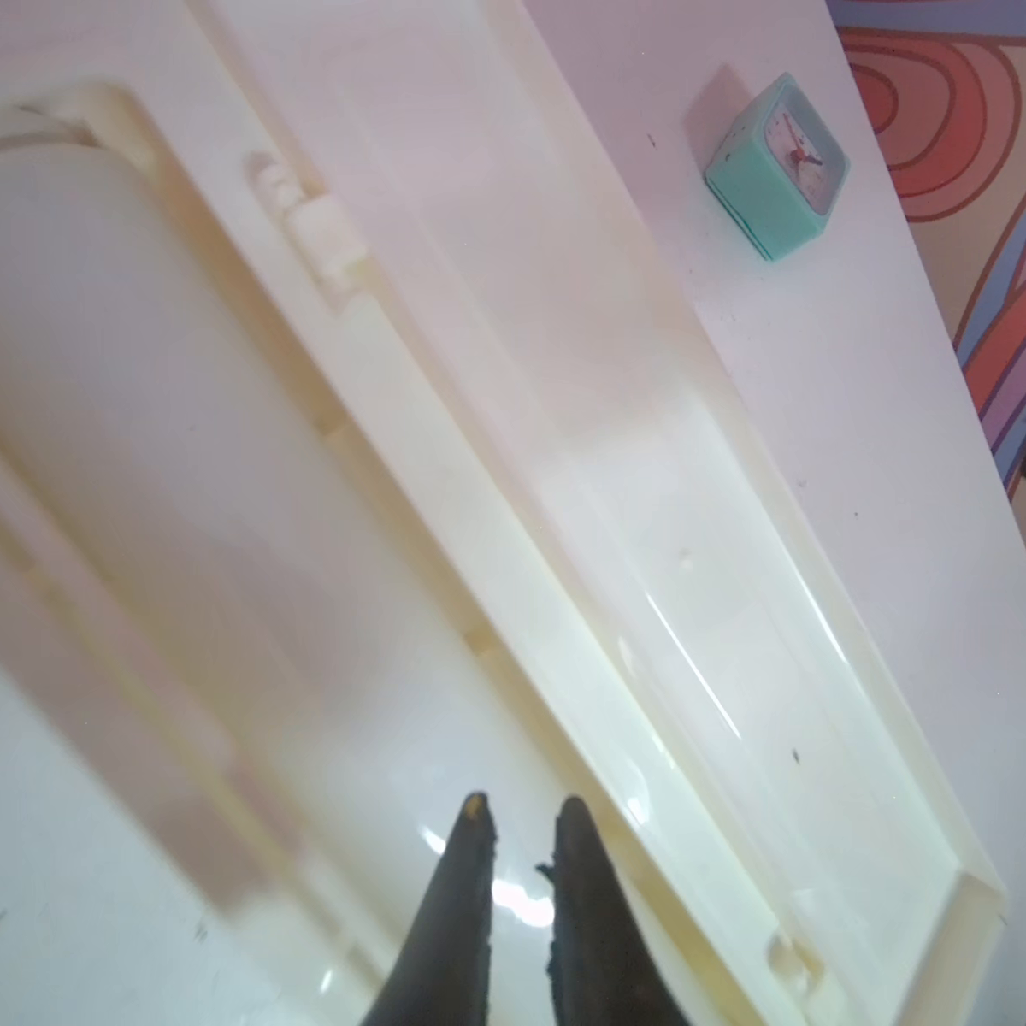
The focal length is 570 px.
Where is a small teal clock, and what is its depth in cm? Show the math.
Location: (779, 168)
Opposite edges: (727, 212), (830, 132)
Span in the image = √((830 - 727)² + (212 - 132)²) = 130 px
True span ≈ 6.8 cm
Distance = focal length · true span / span in the image = 570 · 6.8 / 130 = 29.8 cm
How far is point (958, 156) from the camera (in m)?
0.392
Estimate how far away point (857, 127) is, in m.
0.367
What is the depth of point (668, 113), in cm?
28.3
